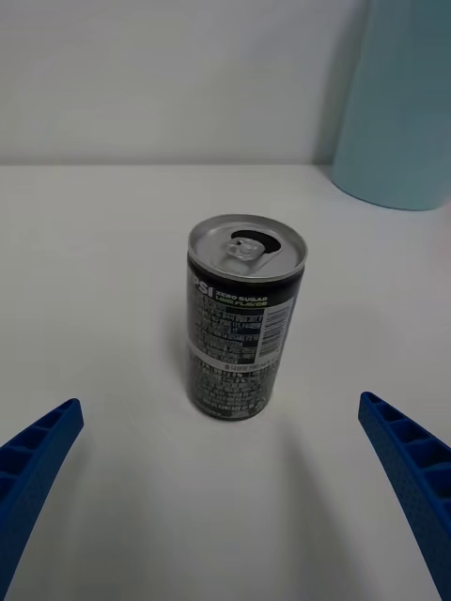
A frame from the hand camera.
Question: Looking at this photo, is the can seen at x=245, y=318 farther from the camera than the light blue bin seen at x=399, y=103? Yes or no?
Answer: no

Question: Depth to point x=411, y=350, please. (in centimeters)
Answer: 24.8 cm

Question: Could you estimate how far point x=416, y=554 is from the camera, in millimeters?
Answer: 153 mm

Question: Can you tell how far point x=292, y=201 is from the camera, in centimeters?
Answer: 43.7 cm

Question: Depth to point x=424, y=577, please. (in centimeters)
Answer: 14.7 cm

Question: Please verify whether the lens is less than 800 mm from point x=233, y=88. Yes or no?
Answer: yes

